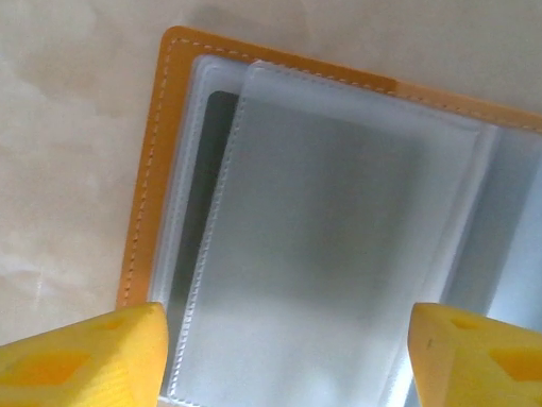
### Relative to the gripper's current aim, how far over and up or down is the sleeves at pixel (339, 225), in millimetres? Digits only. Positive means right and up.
(12, 15)

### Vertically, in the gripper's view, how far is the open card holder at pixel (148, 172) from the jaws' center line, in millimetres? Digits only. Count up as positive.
20

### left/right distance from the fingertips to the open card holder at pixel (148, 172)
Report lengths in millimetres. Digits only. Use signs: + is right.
-39

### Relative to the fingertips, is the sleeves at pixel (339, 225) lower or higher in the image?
higher

